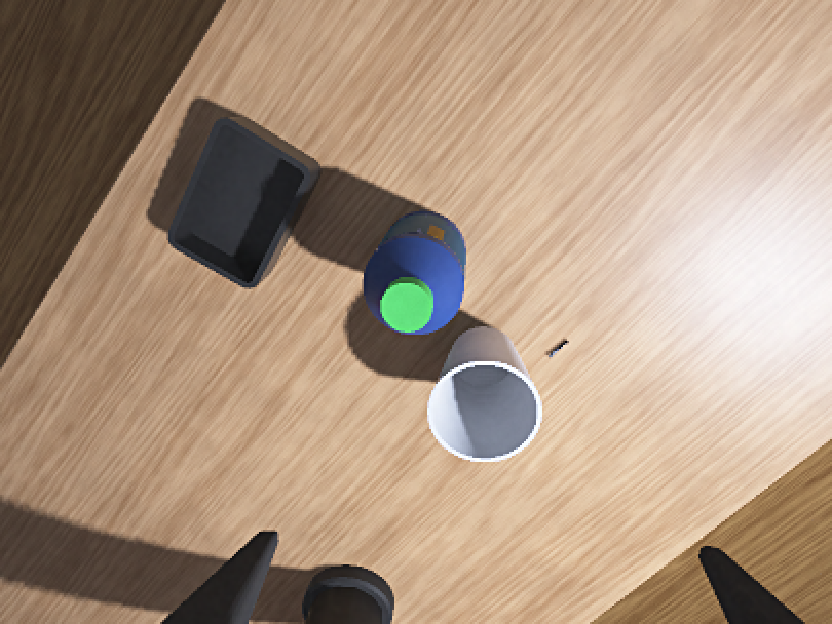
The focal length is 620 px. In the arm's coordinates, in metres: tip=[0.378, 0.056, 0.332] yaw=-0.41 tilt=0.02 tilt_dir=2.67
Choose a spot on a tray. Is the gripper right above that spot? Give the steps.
Tray: pixel (243, 202)
Where the gripper would land: (480, 231)
Offset right in the image ≈ -0.181 m
Offset up in the image ≈ 0.014 m
Image right, in the arm's axes = (cos(yaw), sin(yaw)) = (cos(-0.41), sin(-0.41)) = (0.917, -0.399)
Image up, in the arm's axes = (-sin(yaw), cos(yaw)) = (0.399, 0.917)
Move = offset right · image right + offset up · image up = -0.181 · (0.917, -0.399) + 0.014 · (0.399, 0.917) = (-0.160, 0.085) m
New position = tip + move = (0.378, 0.056) + (-0.160, 0.085) = (0.218, 0.141) m
Length of the move = √((-0.160)² + 0.085²) = 0.181 m
Lined up (within 0.02 m)? 0.181 ≥ 0.02, so no
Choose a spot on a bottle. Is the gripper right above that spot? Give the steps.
Bottle: pixel (418, 274)
Where the gripper would land: (480, 231)
Offset right in the image ≈ -0.038 m
Offset up in the image ≈ -0.003 m
Image right, in the arm's axes = (cos(yaw), sin(yaw)) = (cos(-0.41), sin(-0.41)) = (0.917, -0.399)
Image up, in the arm's axes = (-sin(yaw), cos(yaw)) = (0.399, 0.917)
Move = offset right · image right + offset up · image up = -0.038 · (0.917, -0.399) + (-0.003) · (0.399, 0.917) = (-0.036, 0.012) m
New position = tip + move = (0.378, 0.056) + (-0.036, 0.012) = (0.342, 0.068) m
Length of the move = √((-0.036)² + 0.012²) = 0.038 m
Lined up (within 0.02 m)? 0.038 ≥ 0.02, so no
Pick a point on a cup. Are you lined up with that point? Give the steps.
Cup: pixel (483, 399)
Where the gripper would land: (480, 231)
Offset right in the image ≈ 0.010 m
Offset up in the image ≈ -0.132 m
Image right, in the arm's axes = (cos(yaw), sin(yaw)) = (cos(-0.41), sin(-0.41)) = (0.917, -0.399)
Image up, in the arm's axes = (-sin(yaw), cos(yaw)) = (0.399, 0.917)
Move = offset right · image right + offset up · image up = 0.010 · (0.917, -0.399) + (-0.132) · (0.399, 0.917) = (-0.043, -0.125) m
New position = tip + move = (0.378, 0.056) + (-0.043, -0.125) = (0.335, -0.069) m
Length of the move = √((-0.043)² + (-0.125)²) = 0.132 m
Lined up (within 0.02 m)? 0.132 ≥ 0.02, so no
